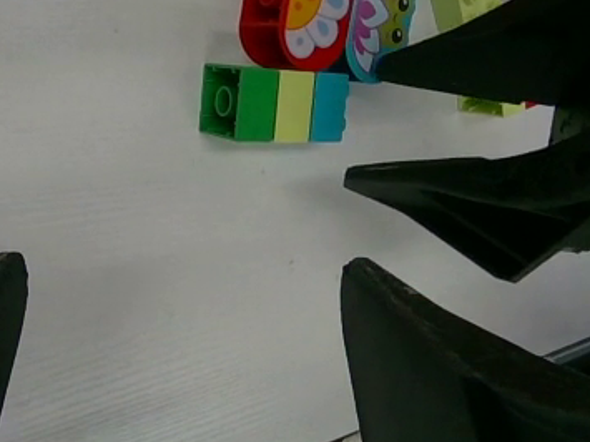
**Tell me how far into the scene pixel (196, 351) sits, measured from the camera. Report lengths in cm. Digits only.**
32.4

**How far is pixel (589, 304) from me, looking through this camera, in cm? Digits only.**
55.0

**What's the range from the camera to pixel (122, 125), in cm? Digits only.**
27.1

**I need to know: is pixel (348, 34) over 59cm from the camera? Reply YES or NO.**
NO

